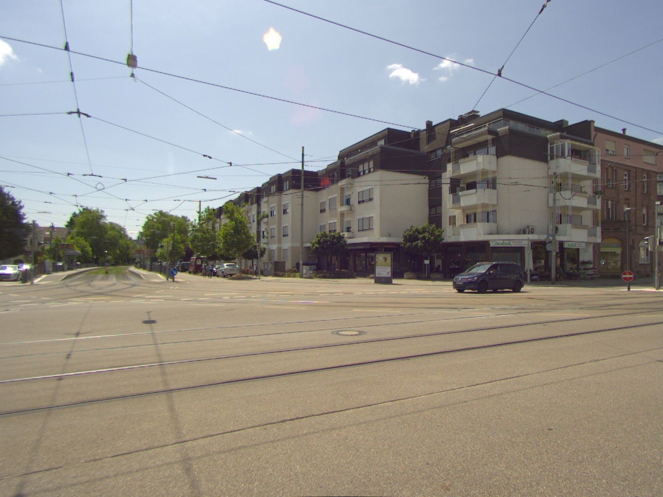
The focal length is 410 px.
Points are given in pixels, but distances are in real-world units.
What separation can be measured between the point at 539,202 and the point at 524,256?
5.09 metres

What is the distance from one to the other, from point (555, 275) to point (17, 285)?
37.9m

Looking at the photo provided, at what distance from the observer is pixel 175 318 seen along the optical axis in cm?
989

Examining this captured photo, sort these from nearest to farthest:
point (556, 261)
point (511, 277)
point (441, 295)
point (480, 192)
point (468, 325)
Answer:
point (468, 325) → point (441, 295) → point (511, 277) → point (480, 192) → point (556, 261)

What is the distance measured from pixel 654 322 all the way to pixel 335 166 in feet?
127

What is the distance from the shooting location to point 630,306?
13.4 m

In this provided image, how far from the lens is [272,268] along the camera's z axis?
43.5m

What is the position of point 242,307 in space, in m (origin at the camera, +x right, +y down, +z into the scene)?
(-2.59, 1.65, 12.01)

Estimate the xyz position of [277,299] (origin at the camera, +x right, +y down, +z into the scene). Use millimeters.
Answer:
(-1945, 1768, 14751)

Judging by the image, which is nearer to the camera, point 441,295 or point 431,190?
point 441,295

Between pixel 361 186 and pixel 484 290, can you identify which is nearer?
pixel 484 290

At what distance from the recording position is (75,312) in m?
10.6

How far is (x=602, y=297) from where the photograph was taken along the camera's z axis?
1669 cm

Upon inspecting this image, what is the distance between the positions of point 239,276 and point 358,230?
13920 mm

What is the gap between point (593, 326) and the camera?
366 inches

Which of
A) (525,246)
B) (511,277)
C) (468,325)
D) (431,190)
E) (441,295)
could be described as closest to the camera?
(468,325)

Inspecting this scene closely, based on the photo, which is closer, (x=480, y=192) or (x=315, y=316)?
(x=315, y=316)

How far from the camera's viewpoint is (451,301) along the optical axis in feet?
47.5

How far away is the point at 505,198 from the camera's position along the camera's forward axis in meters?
33.5

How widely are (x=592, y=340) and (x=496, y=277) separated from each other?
1477 centimetres

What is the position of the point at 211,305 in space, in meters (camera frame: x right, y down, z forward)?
(-3.60, 1.67, 12.45)

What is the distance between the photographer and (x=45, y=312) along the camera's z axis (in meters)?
10.6

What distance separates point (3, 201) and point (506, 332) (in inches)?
3728
